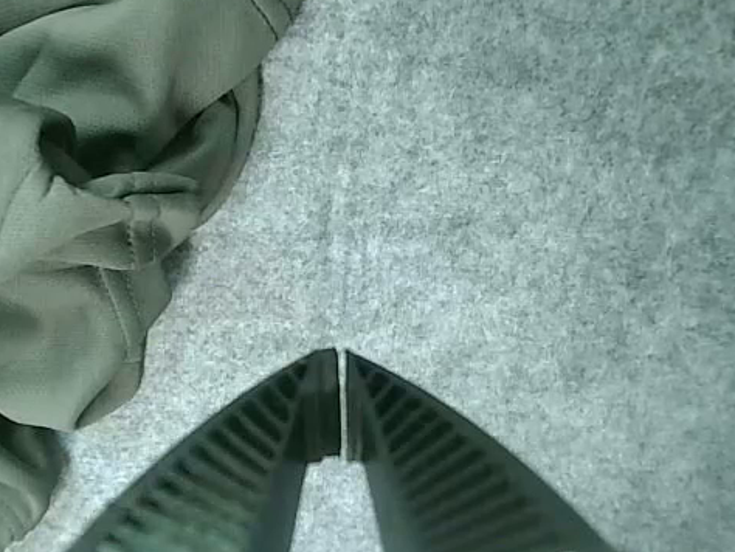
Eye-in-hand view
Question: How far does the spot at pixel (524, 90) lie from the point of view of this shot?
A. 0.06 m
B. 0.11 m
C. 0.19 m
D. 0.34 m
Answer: C. 0.19 m

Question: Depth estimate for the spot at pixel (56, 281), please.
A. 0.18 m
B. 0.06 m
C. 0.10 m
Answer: A. 0.18 m

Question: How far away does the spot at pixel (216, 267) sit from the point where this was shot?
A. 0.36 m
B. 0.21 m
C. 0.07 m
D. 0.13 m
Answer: B. 0.21 m

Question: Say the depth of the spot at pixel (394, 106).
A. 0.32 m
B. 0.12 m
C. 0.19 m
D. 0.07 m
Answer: C. 0.19 m

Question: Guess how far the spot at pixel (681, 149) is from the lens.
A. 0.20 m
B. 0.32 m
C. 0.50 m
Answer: A. 0.20 m

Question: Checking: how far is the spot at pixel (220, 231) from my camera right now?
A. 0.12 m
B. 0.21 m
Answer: B. 0.21 m

